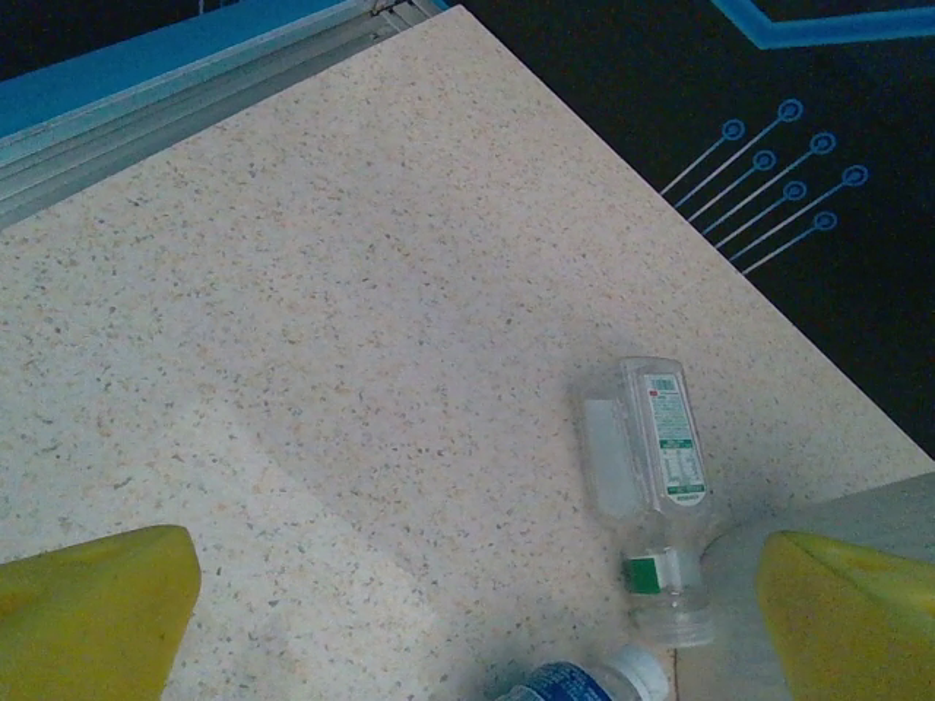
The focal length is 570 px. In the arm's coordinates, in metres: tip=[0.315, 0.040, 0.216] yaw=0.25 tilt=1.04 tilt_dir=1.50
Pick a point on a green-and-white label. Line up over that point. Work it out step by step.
Green-and-white label: pixel (682, 481)
Spot straight below the gripper: (262, 615)
Error right in the picture ≈ 0.207 m
Error up in the picture ≈ 0.073 m
Picture right, in the arm's axes = (cos(yaw), sin(yaw)) = (cos(0.25), sin(0.25)) = (0.969, 0.247)
Picture up, in the arm's axes = (-sin(yaw), cos(yaw)) = (-0.247, 0.969)
Move = error right * picture right + error up * picture up = 0.207 * (0.969, 0.247) + 0.073 * (-0.247, 0.969) = (0.183, 0.122) m
Goal = tip + move = (0.315, 0.040) + (0.183, 0.122) = (0.498, 0.162) m
Distance to move = sqrt(0.183^2 + 0.122^2) = 0.220 m
Lined up before the move (within 0.02 m)? 0.220 >= 0.02, so no
